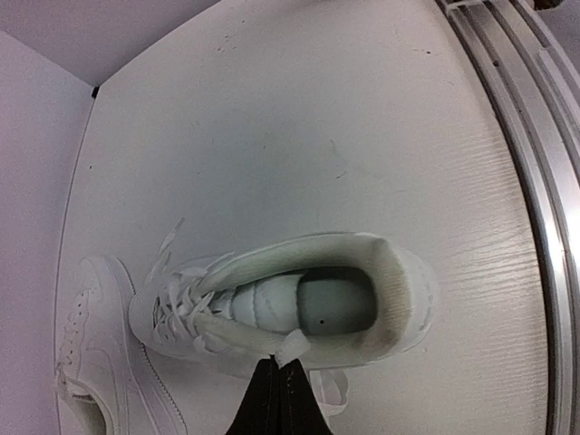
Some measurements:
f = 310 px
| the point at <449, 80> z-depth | 0.23 metres. |
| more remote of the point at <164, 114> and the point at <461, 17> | The point at <164, 114>. |
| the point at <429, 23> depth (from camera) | 0.26 metres. |
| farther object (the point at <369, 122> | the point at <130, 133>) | The point at <130, 133>. |
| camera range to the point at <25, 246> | 0.47 metres. |
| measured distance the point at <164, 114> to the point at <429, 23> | 0.38 metres. |
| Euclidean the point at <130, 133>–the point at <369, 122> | 0.40 metres. |
